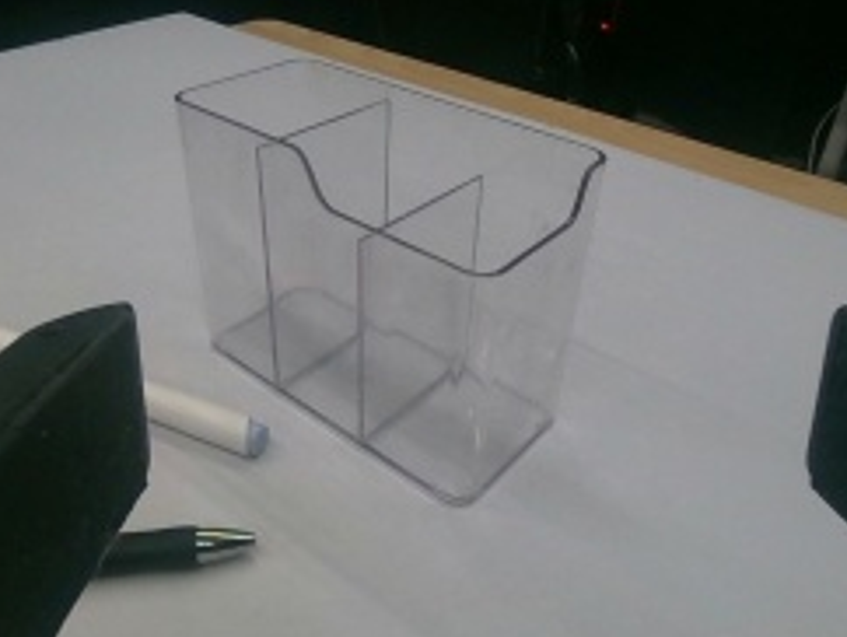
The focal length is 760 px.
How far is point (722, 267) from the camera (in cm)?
36.3
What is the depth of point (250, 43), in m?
0.653
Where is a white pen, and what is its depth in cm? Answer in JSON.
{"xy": [176, 411], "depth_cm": 25.5}
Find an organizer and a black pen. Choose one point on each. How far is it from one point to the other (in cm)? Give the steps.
Organizer: pixel (393, 323), depth ≈ 21.6 cm
Black pen: pixel (176, 547), depth ≈ 21.0 cm
Difference across the image ≈ 8.6 cm
Depth difference = 21.6 − 21.0 = 0.6 cm
Distance = √(difference across the image² + depth difference²) = √(8.6² + 0.6²) = 8.6 cm
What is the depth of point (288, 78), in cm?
27.9
